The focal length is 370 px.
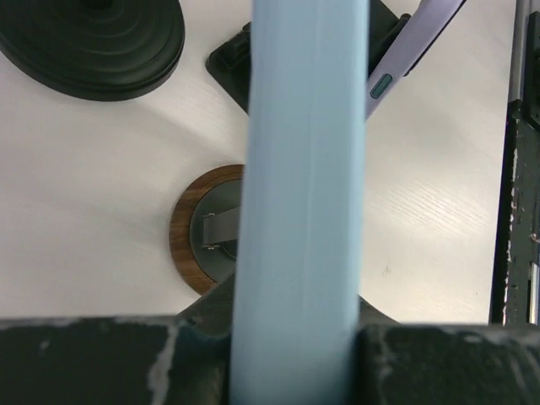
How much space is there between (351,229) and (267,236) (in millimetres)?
13

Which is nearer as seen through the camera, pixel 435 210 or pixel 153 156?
pixel 153 156

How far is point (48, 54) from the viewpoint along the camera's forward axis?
0.692ft

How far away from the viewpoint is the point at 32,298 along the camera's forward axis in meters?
0.196

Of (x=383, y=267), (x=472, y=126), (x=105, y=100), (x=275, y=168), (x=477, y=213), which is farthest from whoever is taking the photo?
(x=472, y=126)

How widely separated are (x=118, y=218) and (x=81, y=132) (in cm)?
5.5

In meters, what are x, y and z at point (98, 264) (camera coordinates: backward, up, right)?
(-0.212, -0.035, -0.098)

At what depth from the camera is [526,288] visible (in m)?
0.389

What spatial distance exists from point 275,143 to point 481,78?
475mm

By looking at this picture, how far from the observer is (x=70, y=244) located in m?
0.208

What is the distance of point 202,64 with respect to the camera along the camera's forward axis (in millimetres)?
267

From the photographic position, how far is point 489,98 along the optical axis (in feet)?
1.410

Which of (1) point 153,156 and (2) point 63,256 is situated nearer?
(2) point 63,256

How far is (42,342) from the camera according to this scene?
3.4cm

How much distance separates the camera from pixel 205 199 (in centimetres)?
23.6

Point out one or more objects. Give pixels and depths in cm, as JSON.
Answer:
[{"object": "blue phone", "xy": [304, 169], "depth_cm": 5.6}, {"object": "round black stand", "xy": [84, 38], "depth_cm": 21.9}]

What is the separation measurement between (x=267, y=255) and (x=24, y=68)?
0.226m

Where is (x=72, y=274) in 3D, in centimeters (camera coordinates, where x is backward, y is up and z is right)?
(-20.6, -4.0, -10.9)
